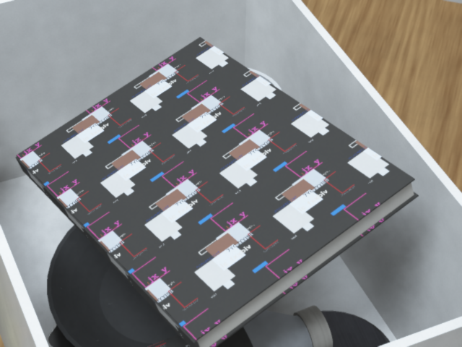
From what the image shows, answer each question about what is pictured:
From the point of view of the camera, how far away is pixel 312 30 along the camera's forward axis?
0.767 meters

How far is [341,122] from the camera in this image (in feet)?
2.509

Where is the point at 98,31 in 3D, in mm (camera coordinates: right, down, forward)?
(-99, -106, 830)

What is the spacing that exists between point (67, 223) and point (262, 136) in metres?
0.236

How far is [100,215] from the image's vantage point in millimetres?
668

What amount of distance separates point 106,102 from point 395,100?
31.9cm

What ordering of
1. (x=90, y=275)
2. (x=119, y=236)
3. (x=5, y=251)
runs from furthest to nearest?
(x=90, y=275)
(x=119, y=236)
(x=5, y=251)

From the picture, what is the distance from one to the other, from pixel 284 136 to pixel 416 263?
12.6 cm

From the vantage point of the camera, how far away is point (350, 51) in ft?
3.354

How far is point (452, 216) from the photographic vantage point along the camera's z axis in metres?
0.653

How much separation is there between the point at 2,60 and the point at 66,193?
165 mm

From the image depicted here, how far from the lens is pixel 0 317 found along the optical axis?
2.414 feet

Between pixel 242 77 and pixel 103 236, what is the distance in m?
0.151

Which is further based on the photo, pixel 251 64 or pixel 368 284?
pixel 251 64

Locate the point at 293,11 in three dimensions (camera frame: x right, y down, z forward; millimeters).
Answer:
(45, -116, 789)

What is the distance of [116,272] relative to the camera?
0.796 m

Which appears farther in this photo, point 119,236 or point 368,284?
point 368,284

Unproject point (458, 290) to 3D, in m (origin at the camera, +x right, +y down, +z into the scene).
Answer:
(0.138, 0.071, 0.672)

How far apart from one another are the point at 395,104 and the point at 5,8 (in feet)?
1.182

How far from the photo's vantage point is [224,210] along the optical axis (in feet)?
2.102

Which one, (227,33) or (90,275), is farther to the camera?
(227,33)

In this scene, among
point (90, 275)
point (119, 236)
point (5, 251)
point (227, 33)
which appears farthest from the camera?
point (227, 33)

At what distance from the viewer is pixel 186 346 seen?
0.662 meters
